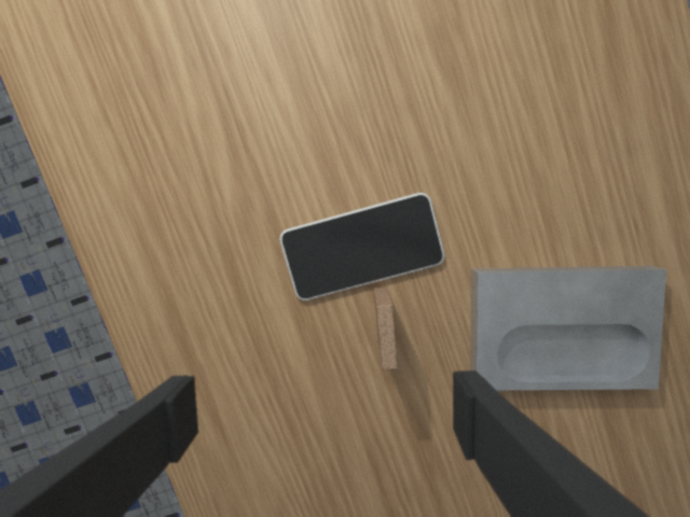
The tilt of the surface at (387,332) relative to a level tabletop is 1 degree.
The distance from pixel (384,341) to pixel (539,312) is 15 centimeters.
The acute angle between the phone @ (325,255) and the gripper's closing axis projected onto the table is 14 degrees.
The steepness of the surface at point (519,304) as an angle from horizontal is 0 degrees.
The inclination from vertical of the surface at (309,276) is 90 degrees.
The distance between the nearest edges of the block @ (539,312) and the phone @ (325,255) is 3 centimeters.
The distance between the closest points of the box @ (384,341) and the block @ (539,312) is 8 centimeters.
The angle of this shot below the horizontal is 83 degrees.
